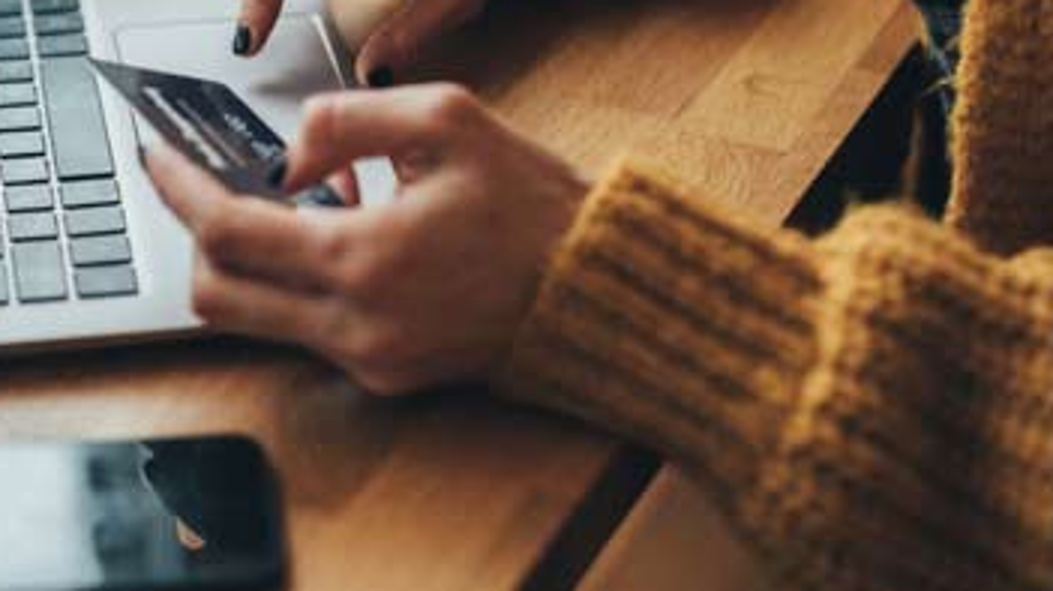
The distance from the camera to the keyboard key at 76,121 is 1.63m.
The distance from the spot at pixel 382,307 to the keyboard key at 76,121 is 0.28m.
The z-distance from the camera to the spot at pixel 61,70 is 1.68m.
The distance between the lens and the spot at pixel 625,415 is 1.44m.
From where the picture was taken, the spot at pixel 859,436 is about 1.40m away.
